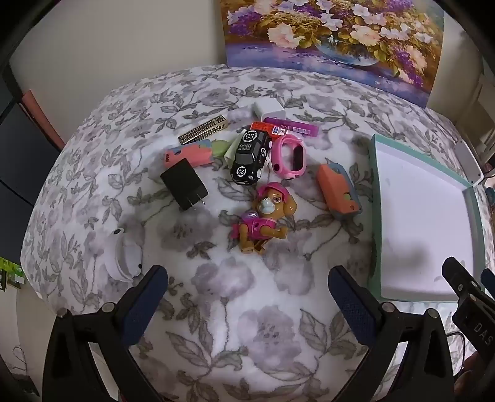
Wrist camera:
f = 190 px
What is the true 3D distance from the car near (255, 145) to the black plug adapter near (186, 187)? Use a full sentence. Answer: The car near (255, 145) and the black plug adapter near (186, 187) sit about 3.6 inches from each other.
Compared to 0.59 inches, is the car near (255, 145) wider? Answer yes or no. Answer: yes
